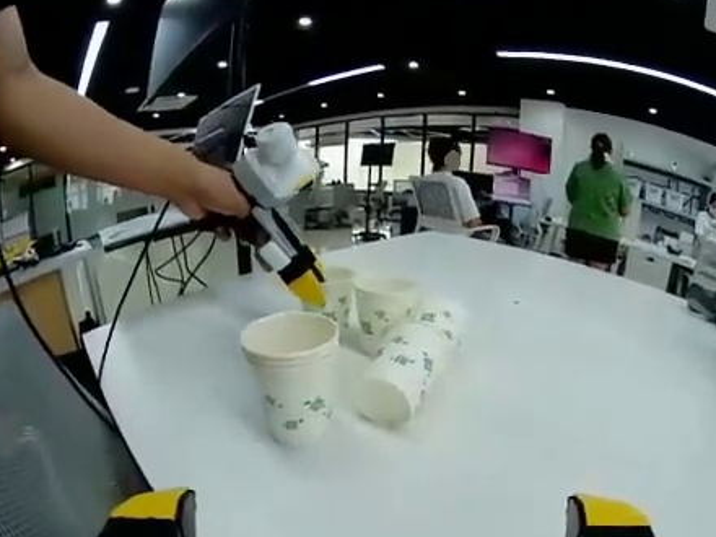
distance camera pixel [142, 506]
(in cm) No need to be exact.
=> The scene depth at pixel [142, 506] is 7 cm.
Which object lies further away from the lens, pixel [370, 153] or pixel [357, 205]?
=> Of the pair pixel [370, 153] and pixel [357, 205], the one farther out is pixel [357, 205].
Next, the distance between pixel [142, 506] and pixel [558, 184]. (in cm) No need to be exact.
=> A string stretched from pixel [142, 506] to pixel [558, 184] would measure 531 cm.
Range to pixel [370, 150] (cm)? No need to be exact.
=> The range from the camera to pixel [370, 150] is 456 cm.
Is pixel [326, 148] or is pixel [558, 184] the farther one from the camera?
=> Of pixel [326, 148] and pixel [558, 184], the one sitting further away is pixel [326, 148].
